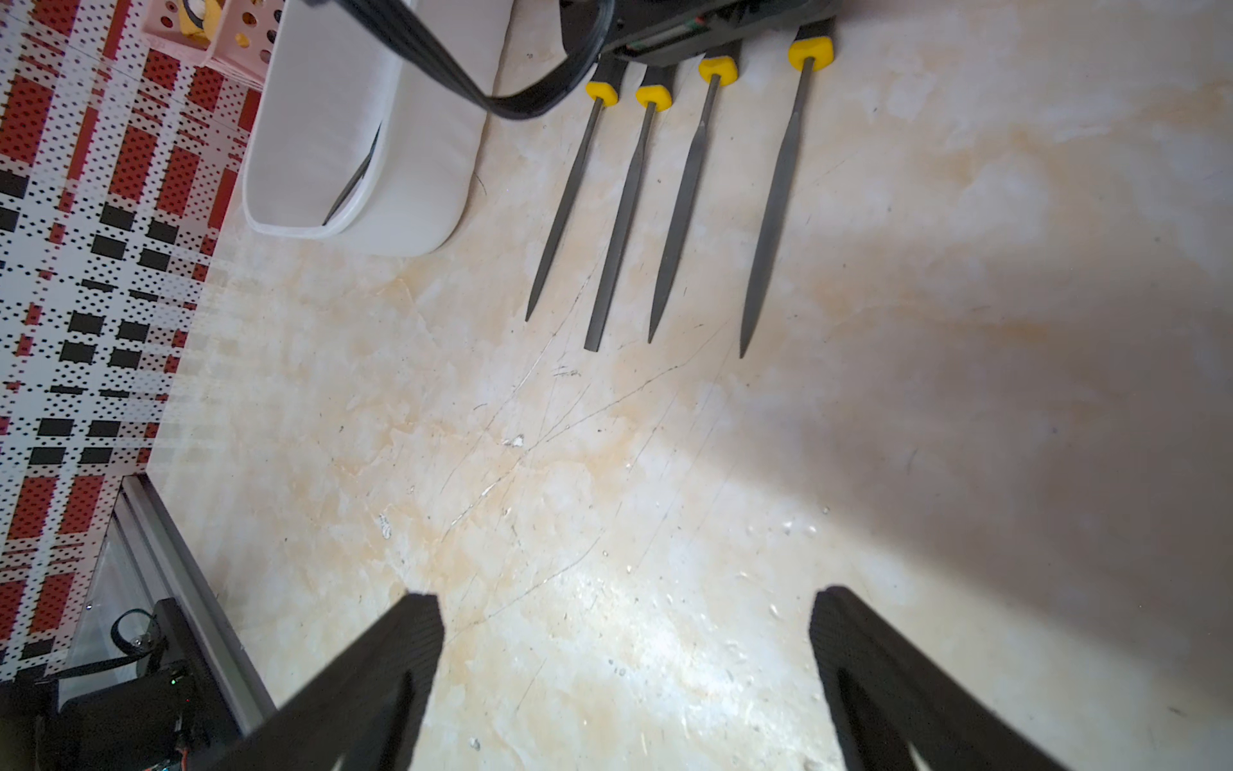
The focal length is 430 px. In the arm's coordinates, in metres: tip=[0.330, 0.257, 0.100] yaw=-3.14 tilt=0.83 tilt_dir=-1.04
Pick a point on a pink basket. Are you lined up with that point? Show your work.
Pink basket: at (241, 46)
Spot straight below the gripper: (728, 565)
Error right in the image ≈ -0.317 m
Error up in the image ≈ 0.314 m
Image right, in the arm's axes = (cos(yaw), sin(yaw)) = (cos(-3.14), sin(-3.14)) = (-1.000, -0.002)
Image up, in the arm's axes = (-sin(yaw), cos(yaw)) = (0.002, -1.000)
Move = error right * image right + error up * image up = -0.317 * (-1.000, -0.002) + 0.314 * (0.002, -1.000) = (0.318, -0.313) m
Goal = tip + move = (0.330, 0.257) + (0.318, -0.313) = (0.648, -0.056) m
Distance to move = sqrt(0.318^2 + (-0.313)^2) = 0.446 m
Lined up (within 0.02 m)? 0.446 >= 0.02, so no
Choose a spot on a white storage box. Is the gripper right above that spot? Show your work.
White storage box: at (344, 89)
Spot straight below the gripper: (728, 565)
Error right in the image ≈ -0.262 m
Error up in the image ≈ 0.293 m
Image right, in the arm's axes = (cos(yaw), sin(yaw)) = (cos(-3.14), sin(-3.14)) = (-1.000, -0.002)
Image up, in the arm's axes = (-sin(yaw), cos(yaw)) = (0.002, -1.000)
Move = error right * image right + error up * image up = -0.262 * (-1.000, -0.002) + 0.293 * (0.002, -1.000) = (0.263, -0.292) m
Goal = tip + move = (0.330, 0.257) + (0.263, -0.292) = (0.593, -0.035) m
Distance to move = sqrt(0.263^2 + (-0.292)^2) = 0.393 m
Lined up (within 0.02 m)? 0.393 >= 0.02, so no
